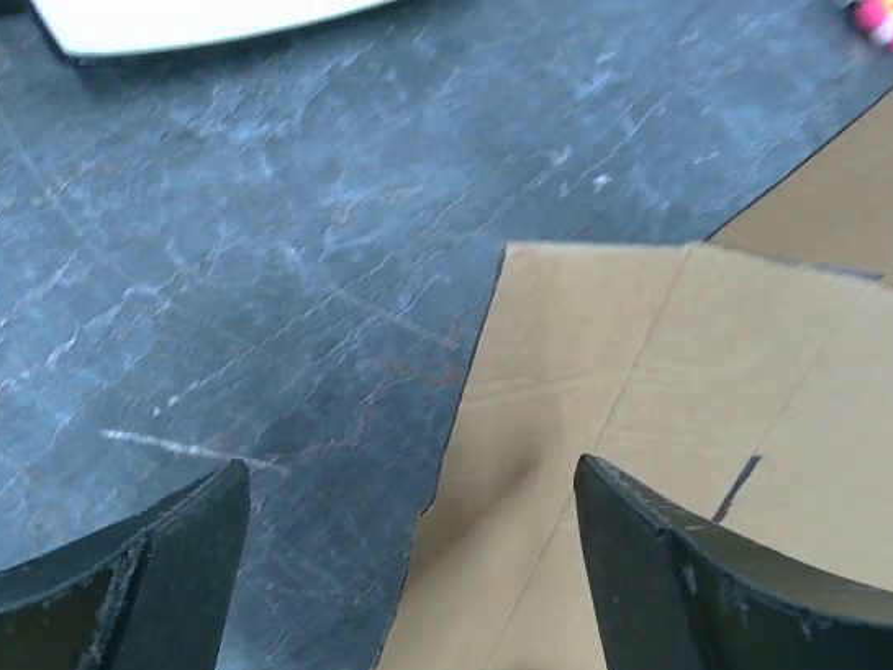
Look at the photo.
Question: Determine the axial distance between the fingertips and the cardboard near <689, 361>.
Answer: 3.2 cm or so.

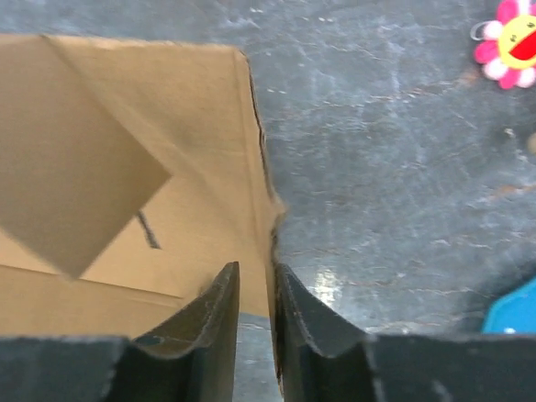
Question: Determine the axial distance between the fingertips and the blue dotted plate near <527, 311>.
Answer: 3.8 cm or so.

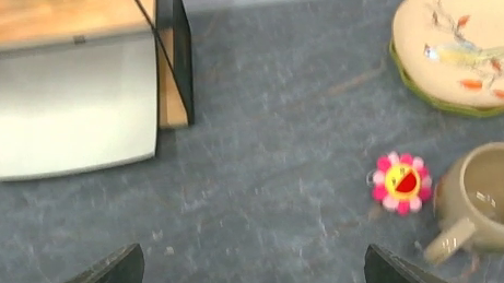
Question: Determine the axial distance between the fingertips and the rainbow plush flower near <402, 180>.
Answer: 23.0 cm or so.

